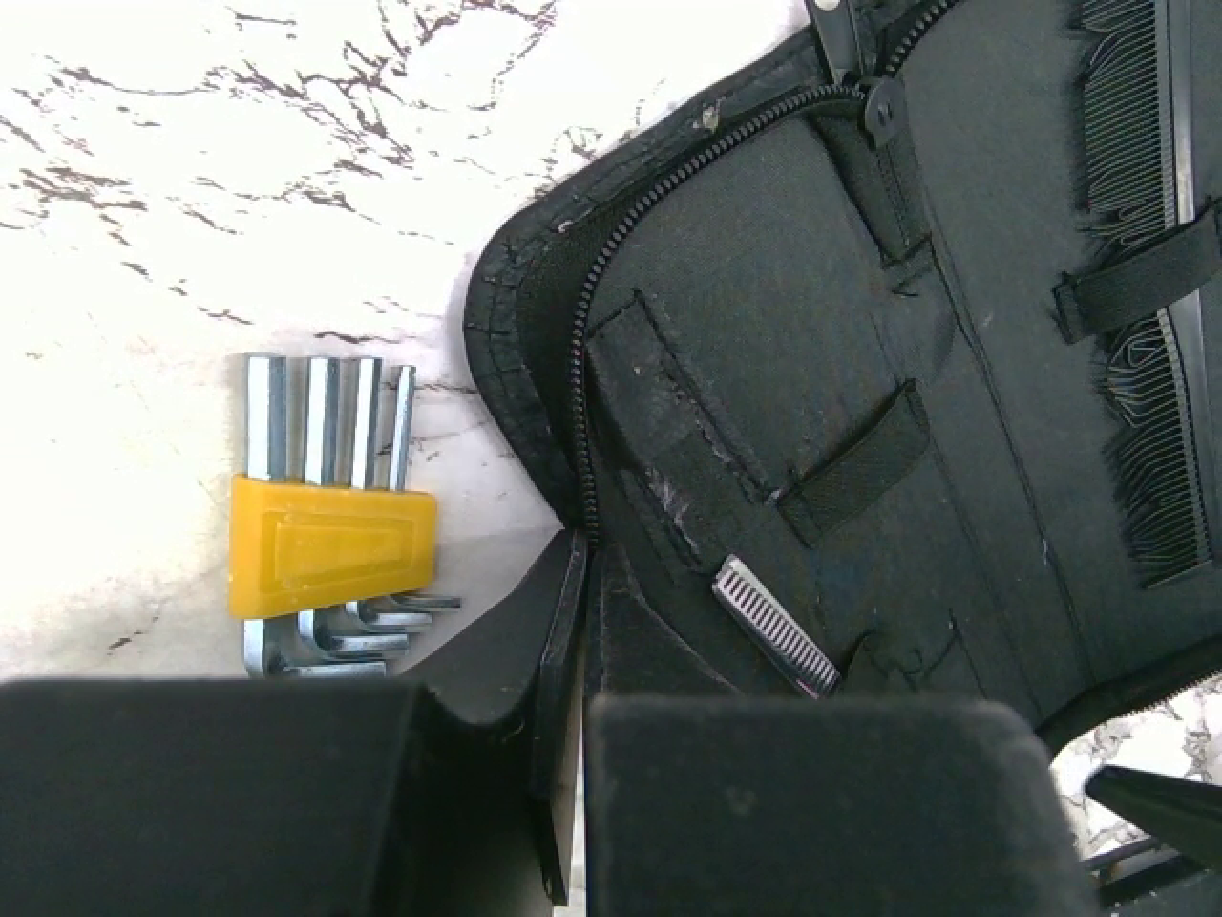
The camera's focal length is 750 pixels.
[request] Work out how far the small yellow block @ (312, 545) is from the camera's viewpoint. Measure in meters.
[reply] 0.123 m.
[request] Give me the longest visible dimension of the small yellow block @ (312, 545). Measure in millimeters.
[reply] 33 mm.
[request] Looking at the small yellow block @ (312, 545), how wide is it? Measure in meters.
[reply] 0.020 m.
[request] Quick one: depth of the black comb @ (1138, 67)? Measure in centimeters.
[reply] 15.8 cm.
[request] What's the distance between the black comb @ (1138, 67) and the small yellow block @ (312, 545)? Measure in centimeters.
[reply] 19.3 cm.
